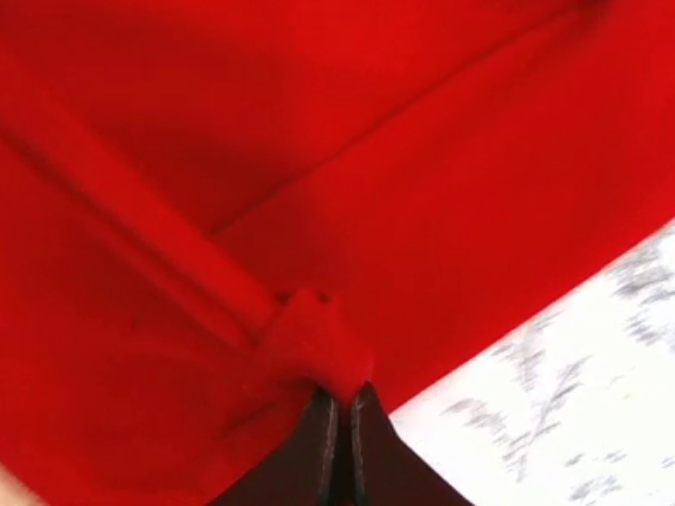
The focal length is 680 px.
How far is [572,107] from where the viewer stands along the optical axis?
0.206 m

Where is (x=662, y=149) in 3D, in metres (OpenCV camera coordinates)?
(0.101, -0.032, 0.212)

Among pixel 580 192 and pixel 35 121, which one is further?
pixel 580 192

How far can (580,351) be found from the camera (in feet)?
0.757

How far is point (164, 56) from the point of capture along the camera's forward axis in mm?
195

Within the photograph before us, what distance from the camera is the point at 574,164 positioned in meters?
0.209

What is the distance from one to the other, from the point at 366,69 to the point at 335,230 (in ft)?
0.156

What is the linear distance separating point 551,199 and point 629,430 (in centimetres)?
9.4

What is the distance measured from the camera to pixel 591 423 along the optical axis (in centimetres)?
23.5

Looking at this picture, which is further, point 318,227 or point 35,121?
point 318,227

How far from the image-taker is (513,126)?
20.6 centimetres

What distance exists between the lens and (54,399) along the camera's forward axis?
0.188 meters

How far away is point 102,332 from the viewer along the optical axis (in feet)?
0.596

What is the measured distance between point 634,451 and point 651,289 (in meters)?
0.060

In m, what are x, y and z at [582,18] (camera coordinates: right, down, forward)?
(0.073, -0.070, 0.207)

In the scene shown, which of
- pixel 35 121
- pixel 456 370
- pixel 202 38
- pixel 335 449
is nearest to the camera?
pixel 335 449

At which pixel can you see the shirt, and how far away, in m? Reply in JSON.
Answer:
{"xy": [233, 95], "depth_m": 0.199}

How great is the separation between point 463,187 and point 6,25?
13.5 centimetres
